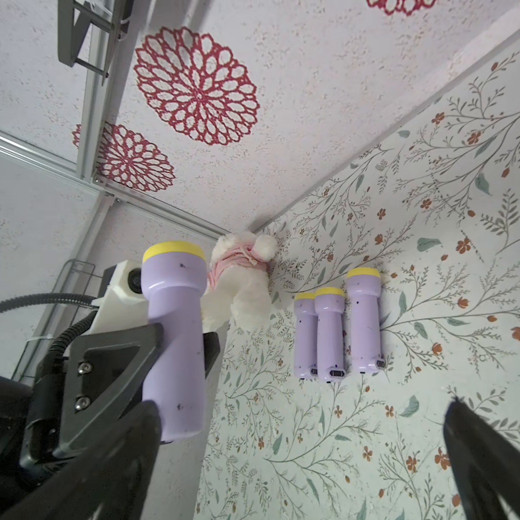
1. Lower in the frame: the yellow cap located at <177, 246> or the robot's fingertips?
the robot's fingertips
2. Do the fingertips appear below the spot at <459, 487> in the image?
no
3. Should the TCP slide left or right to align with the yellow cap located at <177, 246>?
left
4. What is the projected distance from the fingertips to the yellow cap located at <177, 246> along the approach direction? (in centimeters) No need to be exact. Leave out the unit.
13
